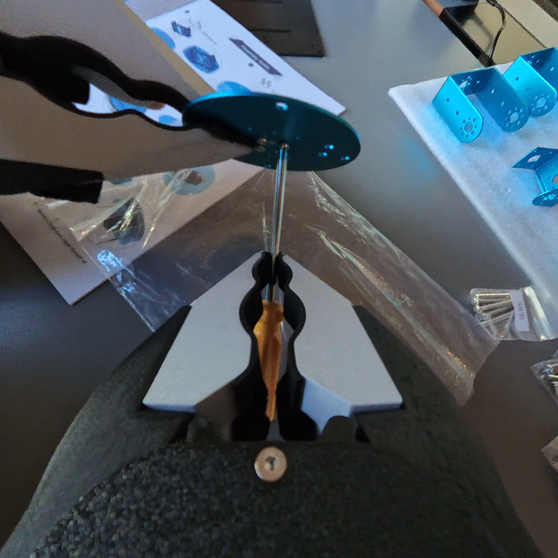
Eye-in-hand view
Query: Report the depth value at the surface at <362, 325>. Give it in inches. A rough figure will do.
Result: 3 in
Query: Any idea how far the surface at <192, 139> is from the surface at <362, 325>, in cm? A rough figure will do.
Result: 10 cm
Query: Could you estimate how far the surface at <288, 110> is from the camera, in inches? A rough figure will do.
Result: 4 in
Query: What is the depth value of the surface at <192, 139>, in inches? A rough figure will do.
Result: 4 in
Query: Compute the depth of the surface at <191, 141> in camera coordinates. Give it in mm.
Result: 108 mm
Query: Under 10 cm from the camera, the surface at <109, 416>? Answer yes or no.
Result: yes
